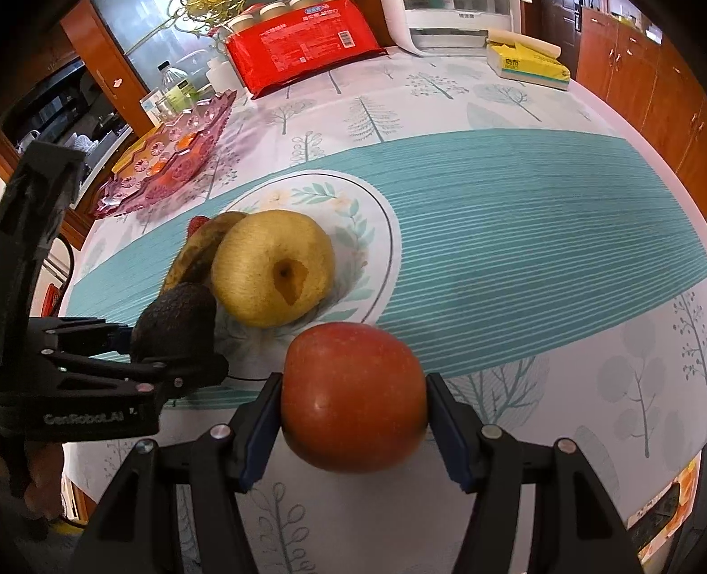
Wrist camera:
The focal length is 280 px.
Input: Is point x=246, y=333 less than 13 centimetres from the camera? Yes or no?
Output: no
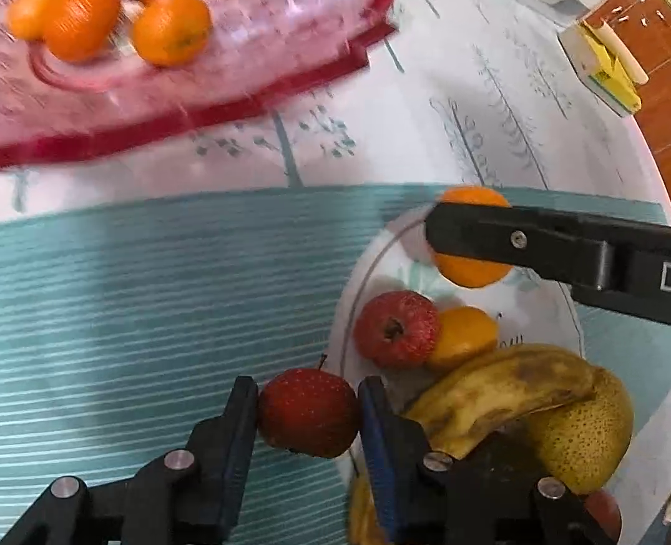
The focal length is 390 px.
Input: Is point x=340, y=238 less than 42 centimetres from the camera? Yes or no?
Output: yes
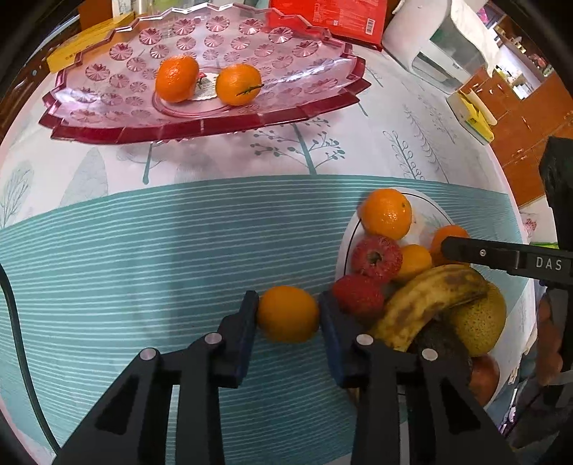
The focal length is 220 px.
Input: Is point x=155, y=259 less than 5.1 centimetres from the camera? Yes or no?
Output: no
